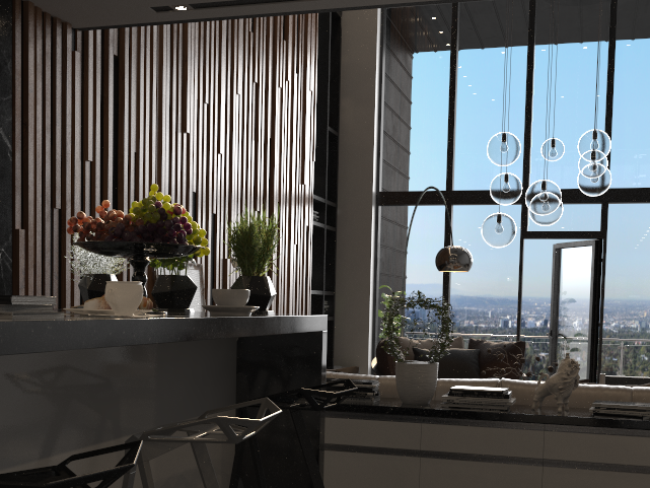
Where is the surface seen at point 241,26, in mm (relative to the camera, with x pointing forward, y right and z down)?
(7300, -658, -1693)

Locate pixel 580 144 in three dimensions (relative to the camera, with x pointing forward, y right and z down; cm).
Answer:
(632, 177, -68)

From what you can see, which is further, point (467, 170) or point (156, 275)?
point (467, 170)

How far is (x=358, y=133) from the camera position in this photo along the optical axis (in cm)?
1054

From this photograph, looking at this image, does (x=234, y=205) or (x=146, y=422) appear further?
(x=234, y=205)

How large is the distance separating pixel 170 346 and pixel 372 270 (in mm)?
8077

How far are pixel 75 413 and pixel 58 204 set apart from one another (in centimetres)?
296

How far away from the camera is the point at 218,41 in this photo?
269 inches

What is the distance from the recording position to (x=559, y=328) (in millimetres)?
10530

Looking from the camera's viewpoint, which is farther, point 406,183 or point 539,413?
point 406,183

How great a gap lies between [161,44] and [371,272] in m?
5.01

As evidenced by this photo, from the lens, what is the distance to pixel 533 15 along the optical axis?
1023 cm

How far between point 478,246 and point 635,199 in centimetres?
176

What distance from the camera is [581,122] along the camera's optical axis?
10097mm

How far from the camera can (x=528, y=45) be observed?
10227 millimetres

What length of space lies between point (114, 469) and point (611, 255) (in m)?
9.38

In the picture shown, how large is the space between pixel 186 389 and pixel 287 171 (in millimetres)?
5865

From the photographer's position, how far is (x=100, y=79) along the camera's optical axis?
17.2 feet

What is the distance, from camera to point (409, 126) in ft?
35.0

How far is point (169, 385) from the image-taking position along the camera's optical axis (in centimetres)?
245

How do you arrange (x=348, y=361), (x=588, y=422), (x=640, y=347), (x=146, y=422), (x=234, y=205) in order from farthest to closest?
1. (x=348, y=361)
2. (x=640, y=347)
3. (x=234, y=205)
4. (x=588, y=422)
5. (x=146, y=422)

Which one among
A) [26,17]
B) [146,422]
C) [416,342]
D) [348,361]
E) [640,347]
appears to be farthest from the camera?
[348,361]

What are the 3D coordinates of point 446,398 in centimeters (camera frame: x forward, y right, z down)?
(426, 59, 75)
